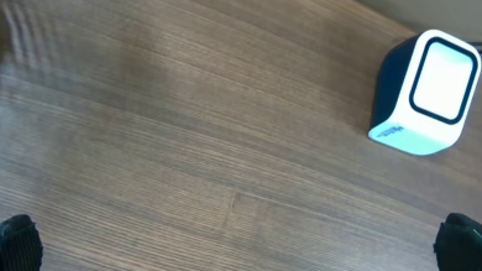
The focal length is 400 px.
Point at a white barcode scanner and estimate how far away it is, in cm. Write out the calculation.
Position in the image: (430, 71)
Edges: (404, 151), (443, 32)
Size in pixels = sqrt((443 - 404)^2 + (151 - 32)^2) = 125 px
True size ≈ 14.0 cm
Distance = focal length * true size / size in pixels = 400 * 14.0 / 125 = 44.8 cm
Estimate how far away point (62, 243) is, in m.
0.342
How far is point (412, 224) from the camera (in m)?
0.458
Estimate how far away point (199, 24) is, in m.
0.443
